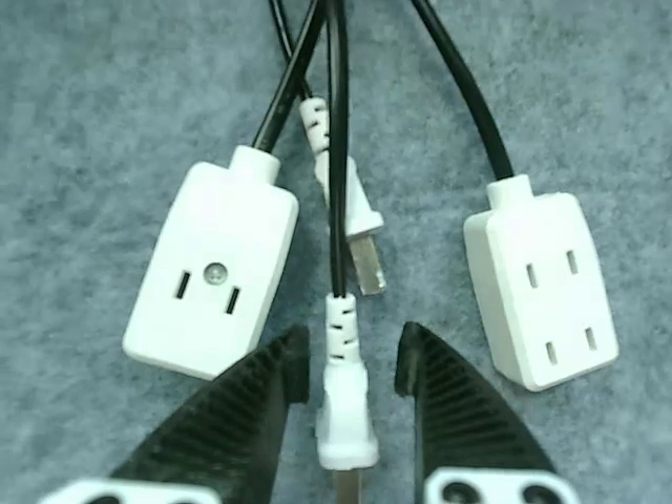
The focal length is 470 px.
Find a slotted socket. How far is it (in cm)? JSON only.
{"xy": [541, 285], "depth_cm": 13.0}
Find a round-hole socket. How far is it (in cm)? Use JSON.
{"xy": [211, 273], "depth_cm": 11.8}
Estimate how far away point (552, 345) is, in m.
0.130
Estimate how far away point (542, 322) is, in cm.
13.0
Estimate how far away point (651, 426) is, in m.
0.158
